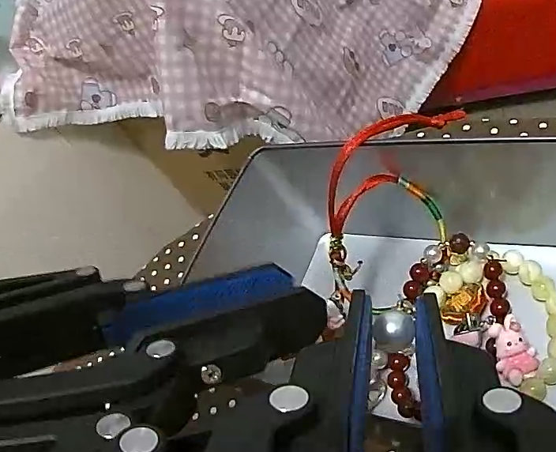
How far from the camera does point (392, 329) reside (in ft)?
0.396

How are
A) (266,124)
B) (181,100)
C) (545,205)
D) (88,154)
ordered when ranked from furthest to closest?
(88,154) → (266,124) → (181,100) → (545,205)

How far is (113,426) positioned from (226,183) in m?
1.013

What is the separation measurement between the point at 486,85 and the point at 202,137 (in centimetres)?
73.4

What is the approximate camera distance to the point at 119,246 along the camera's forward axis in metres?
1.046

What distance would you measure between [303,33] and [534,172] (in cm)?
75.6

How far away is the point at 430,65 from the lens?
1006 millimetres

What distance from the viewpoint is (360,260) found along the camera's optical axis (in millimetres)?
227

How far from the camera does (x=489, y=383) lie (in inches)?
3.27

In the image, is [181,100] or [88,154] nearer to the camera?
[181,100]

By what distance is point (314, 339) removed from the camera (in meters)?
0.136

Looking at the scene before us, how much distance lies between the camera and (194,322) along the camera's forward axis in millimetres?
118

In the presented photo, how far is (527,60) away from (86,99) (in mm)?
977

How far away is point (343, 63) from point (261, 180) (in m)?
0.765

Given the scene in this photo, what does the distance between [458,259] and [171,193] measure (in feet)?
3.428

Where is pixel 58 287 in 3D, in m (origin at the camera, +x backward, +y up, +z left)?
(-0.149, -0.021, 0.073)

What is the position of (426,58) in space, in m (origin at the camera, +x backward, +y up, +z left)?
(-1.000, 0.373, -0.321)

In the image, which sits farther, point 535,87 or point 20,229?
point 535,87

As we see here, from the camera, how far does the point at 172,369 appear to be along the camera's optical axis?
0.100 meters

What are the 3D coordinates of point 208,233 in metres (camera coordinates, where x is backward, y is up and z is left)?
(-0.192, -0.003, 0.027)

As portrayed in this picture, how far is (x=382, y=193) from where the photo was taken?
196mm

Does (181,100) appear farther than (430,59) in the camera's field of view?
No

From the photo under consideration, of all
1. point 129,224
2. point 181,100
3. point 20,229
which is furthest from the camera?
point 129,224
